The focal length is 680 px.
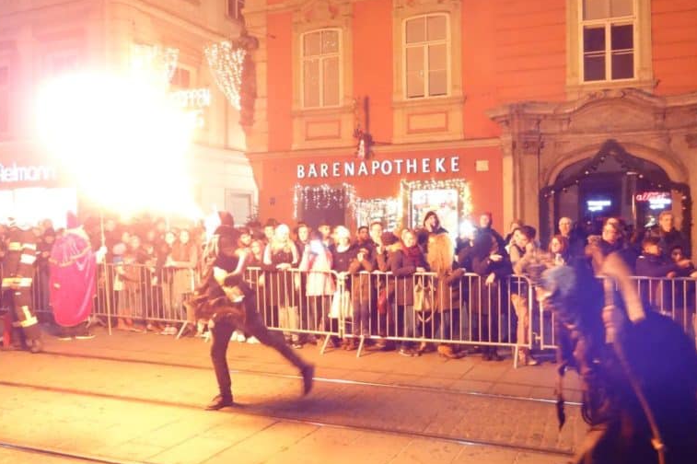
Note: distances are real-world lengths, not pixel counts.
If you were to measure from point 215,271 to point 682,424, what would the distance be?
15.5 feet

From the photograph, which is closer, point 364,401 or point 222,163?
point 364,401

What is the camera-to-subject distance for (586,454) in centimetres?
355

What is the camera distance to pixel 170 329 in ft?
37.9

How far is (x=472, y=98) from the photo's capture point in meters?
15.7

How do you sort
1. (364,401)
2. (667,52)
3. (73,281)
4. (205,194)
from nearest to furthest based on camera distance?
(364,401) < (73,281) < (667,52) < (205,194)

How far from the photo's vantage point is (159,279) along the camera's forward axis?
11.6 m

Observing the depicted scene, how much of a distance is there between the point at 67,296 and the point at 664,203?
38.3 ft

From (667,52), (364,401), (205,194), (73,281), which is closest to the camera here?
(364,401)

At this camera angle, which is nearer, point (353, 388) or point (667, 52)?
point (353, 388)

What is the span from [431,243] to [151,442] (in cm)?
486

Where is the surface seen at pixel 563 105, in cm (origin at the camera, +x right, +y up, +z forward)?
(450, 266, 1439)

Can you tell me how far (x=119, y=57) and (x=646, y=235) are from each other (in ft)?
50.5

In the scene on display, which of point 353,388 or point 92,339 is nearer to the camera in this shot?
point 353,388

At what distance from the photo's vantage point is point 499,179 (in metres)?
15.4

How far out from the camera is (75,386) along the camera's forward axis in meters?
7.88

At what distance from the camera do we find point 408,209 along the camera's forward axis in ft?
53.7

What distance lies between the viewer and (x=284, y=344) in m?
7.08

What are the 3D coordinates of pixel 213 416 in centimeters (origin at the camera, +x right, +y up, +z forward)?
(-131, -179, 664)

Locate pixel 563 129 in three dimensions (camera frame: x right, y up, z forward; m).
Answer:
(4.56, 2.18, 14.57)

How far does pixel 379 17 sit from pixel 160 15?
8.38 m

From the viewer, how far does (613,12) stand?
48.2 feet

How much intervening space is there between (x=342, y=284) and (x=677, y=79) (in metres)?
8.97
